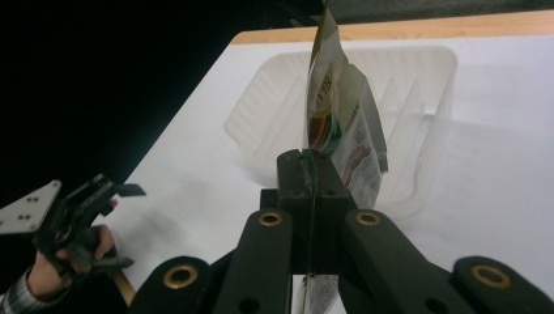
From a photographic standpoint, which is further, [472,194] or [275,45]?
[275,45]

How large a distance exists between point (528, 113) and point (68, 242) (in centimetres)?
53.1

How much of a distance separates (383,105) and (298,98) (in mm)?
110

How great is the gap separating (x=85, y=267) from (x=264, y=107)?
0.975ft

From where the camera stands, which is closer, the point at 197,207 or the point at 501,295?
the point at 501,295

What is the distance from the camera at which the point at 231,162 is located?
0.454 m

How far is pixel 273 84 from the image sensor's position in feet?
1.312

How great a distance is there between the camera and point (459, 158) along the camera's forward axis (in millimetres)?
282

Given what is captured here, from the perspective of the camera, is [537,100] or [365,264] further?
[537,100]

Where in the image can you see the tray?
[420,79]

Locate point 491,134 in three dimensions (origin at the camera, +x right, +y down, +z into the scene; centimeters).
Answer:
(21.3, -2.2, 27.9)

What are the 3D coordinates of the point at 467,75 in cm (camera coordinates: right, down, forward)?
(22.0, -9.4, 32.6)

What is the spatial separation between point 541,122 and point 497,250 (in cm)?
13.1

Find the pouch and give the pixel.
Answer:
(340, 124)

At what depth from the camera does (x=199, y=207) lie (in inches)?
17.34

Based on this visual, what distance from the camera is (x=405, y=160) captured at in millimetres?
311

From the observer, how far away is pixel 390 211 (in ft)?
0.933

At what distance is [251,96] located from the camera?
0.380 metres

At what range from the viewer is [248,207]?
390mm
